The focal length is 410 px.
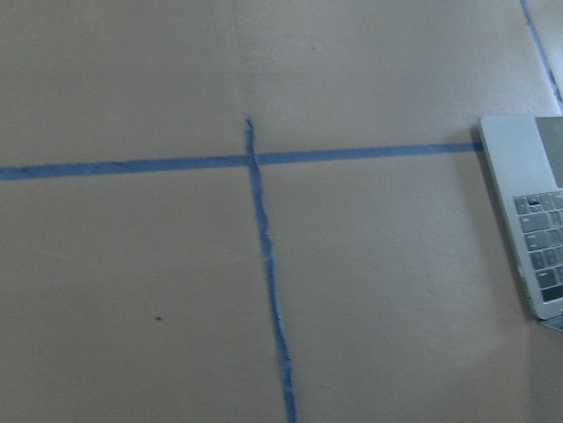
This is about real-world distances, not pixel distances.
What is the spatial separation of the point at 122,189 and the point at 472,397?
1.083 ft

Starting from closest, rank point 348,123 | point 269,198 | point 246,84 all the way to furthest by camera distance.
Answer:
point 269,198
point 246,84
point 348,123

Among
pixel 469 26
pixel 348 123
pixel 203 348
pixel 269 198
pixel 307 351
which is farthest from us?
pixel 469 26

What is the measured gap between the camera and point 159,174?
31.0cm

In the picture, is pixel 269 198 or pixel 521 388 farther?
pixel 521 388

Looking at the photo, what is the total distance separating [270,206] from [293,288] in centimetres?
6.8

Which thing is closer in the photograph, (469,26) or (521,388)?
(521,388)

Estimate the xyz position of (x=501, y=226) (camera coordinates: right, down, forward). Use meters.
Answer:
(0.219, 0.013, 0.408)

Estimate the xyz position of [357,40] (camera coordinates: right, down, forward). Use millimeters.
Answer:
(76, -175, 413)

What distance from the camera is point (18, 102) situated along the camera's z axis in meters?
0.291

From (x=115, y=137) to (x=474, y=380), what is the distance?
13.98 inches

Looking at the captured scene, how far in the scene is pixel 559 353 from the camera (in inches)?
15.31

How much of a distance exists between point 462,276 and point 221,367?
23.2 cm

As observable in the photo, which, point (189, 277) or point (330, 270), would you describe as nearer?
point (189, 277)

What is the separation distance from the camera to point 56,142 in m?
0.292

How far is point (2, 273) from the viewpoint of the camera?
0.851 ft

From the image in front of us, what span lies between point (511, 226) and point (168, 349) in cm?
33.5

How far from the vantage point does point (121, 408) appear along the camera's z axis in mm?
261

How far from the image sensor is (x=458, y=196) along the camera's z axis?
400mm

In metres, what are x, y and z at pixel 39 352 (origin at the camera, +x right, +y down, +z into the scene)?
(-0.152, 0.086, 0.255)

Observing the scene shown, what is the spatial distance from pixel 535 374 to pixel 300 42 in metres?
0.376

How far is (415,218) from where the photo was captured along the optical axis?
0.376 m

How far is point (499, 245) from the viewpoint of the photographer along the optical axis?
0.400 metres
